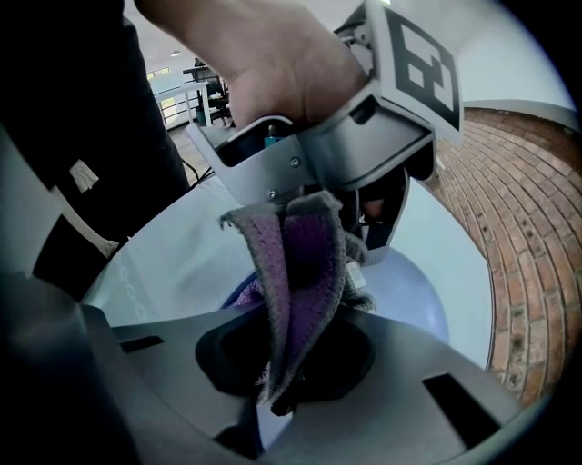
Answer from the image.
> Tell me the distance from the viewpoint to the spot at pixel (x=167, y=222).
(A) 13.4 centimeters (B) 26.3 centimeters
A
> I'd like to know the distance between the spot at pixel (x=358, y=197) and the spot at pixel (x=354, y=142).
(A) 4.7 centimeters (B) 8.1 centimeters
A
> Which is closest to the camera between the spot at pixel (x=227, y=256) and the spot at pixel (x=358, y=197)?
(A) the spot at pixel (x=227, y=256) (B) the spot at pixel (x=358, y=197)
B
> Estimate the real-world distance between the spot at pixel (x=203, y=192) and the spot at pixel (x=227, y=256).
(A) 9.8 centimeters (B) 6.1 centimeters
A
